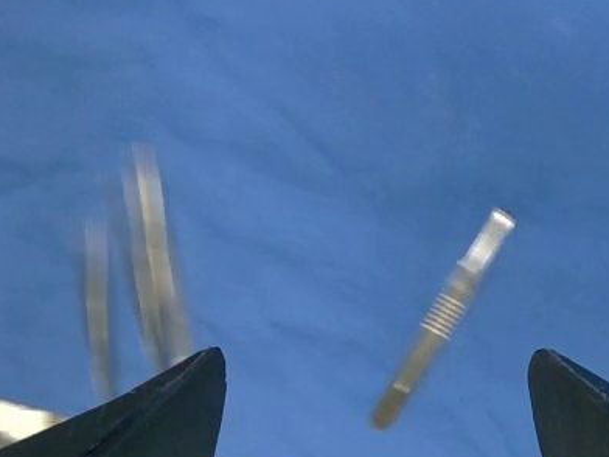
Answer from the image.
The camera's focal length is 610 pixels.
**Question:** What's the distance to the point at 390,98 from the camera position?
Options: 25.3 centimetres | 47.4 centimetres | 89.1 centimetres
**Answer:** 25.3 centimetres

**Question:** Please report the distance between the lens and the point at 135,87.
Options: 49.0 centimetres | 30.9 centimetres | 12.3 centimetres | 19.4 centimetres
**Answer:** 30.9 centimetres

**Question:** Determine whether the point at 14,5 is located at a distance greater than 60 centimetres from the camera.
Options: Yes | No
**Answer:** No

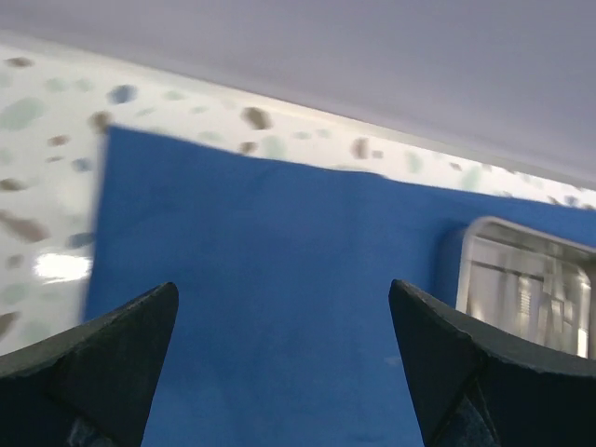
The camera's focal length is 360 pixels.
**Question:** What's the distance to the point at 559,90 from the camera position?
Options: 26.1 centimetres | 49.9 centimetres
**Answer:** 26.1 centimetres

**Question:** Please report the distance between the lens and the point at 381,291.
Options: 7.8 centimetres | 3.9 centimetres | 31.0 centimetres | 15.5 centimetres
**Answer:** 31.0 centimetres

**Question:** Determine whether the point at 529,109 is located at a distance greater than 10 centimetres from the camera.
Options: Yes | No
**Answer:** Yes

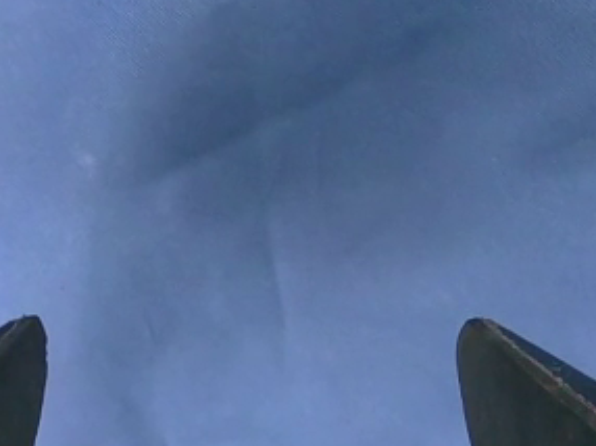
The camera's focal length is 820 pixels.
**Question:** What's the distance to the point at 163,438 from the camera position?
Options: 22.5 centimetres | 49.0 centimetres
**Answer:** 22.5 centimetres

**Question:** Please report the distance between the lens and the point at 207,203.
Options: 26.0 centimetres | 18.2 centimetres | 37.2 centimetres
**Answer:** 18.2 centimetres

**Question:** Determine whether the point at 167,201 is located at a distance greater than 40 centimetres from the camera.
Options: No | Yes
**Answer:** No

